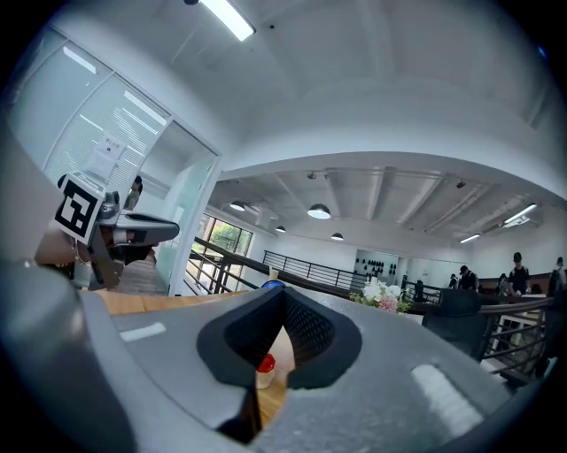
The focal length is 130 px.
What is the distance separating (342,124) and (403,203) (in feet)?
14.142

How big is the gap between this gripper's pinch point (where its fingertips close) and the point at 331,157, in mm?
1362

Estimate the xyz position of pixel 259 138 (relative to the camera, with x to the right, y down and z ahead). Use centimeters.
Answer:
(-37.7, -128.9, 187.8)

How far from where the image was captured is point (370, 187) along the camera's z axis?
11.811 ft

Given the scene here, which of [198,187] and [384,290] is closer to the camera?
[384,290]

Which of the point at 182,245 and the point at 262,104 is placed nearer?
the point at 182,245

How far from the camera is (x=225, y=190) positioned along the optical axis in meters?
4.941

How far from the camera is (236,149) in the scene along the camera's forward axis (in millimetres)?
2113

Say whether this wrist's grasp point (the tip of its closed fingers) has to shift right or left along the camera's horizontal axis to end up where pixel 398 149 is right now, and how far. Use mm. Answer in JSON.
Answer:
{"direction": "right", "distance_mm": 967}

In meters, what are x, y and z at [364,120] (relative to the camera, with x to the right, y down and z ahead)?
(0.846, -1.048, 1.076)

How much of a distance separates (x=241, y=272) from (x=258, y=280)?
4.513 feet

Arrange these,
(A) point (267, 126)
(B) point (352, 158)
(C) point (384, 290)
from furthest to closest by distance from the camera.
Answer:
1. (A) point (267, 126)
2. (B) point (352, 158)
3. (C) point (384, 290)

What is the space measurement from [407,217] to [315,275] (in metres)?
4.771

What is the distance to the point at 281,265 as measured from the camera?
289.56 inches

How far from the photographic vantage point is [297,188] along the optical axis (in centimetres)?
477.4

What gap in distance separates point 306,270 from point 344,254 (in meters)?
2.077

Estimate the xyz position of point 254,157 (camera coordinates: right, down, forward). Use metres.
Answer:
(-0.394, -0.872, 1.726)

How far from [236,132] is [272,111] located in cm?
75.1

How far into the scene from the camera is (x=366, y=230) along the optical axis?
5.708 meters

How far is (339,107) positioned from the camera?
129.4 centimetres

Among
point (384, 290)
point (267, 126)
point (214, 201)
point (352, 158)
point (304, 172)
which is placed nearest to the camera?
point (384, 290)

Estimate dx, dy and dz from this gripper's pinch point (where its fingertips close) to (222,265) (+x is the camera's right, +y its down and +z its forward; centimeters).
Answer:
(-71.0, 47.9, 136.0)

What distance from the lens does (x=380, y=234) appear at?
536.7 cm

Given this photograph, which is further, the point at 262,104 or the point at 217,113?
the point at 262,104

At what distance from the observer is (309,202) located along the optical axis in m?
5.543

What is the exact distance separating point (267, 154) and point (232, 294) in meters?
1.588

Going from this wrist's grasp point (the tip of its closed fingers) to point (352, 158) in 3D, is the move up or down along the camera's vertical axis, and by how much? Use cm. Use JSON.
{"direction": "up", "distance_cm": 64.0}
